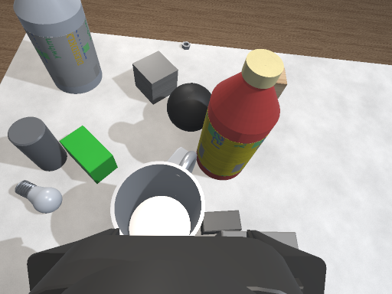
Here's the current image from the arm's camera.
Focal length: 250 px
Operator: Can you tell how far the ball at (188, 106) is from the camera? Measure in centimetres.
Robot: 30.2cm.
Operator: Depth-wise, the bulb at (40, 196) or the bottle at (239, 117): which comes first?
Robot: The bottle.
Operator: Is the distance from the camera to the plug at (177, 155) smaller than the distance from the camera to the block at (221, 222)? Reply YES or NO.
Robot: NO.
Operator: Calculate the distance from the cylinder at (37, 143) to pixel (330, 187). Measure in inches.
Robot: 14.2in.
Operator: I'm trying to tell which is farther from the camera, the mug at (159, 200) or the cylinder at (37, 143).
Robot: The mug.
